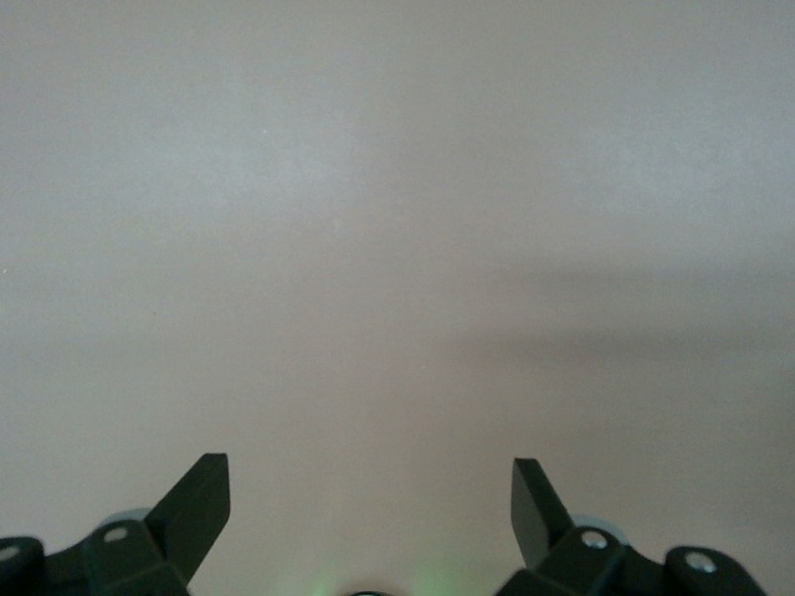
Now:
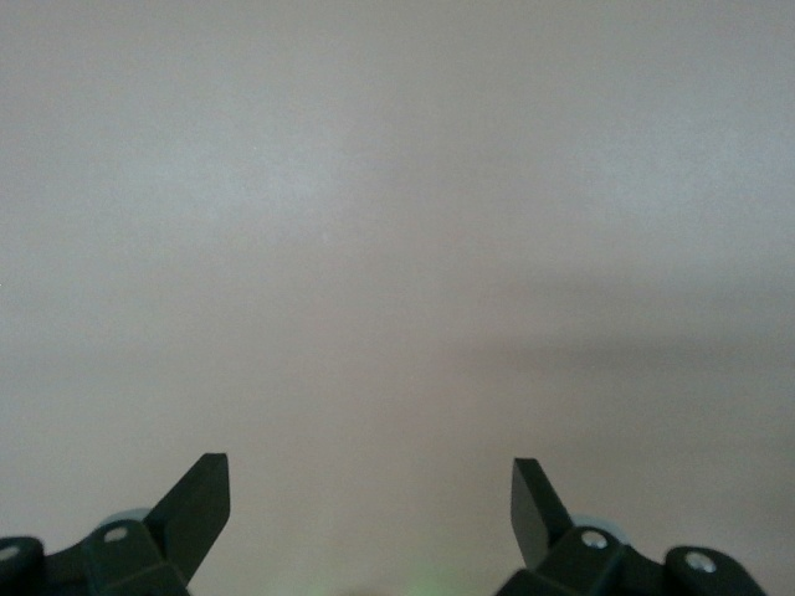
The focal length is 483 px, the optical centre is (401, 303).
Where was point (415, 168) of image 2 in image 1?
[429, 153]
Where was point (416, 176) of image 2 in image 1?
[430, 162]
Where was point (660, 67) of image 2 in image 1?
[683, 50]
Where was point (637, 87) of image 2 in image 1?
[659, 71]
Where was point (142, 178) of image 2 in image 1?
[150, 161]
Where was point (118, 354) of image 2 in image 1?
[126, 341]
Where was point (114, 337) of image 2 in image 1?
[122, 323]
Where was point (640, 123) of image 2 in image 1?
[661, 108]
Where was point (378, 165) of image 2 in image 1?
[391, 150]
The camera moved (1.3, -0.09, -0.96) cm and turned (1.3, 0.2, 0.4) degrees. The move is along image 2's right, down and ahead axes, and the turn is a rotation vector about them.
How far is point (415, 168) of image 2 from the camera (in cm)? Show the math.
In image 1: (429, 153)
Lens distortion: small
Without the rotation = (429, 153) rotated by (-1.3, -0.2, -0.4) degrees = (426, 165)
Shift in x = 426 − 415 = 11 px
Pixels from centre = 426 − 401 = 25 px
Depth = (focal length × move right − pixels from centre × move ahead) / shift = (483 × 1.3 − 25 × (-0.96)) / 11 = (627.9 − (-24)) / 11 = 651.9 / 11 = 59.3 cm
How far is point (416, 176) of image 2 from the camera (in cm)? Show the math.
In image 1: (430, 162)
Lens distortion: small
Without the rotation = (430, 162) rotated by (-1.3, -0.2, -0.4) degrees = (427, 174)
Shift in x = 427 − 416 = 11 px
Pixels from centre = 427 − 401 = 26 px
Depth = (focal length × move right − pixels from centre × move ahead) / shift = (483 × 1.3 − 26 × (-0.96)) / 11 = (627.9 − (-24.96)) / 11 = 652.86 / 11 = 59.4 cm
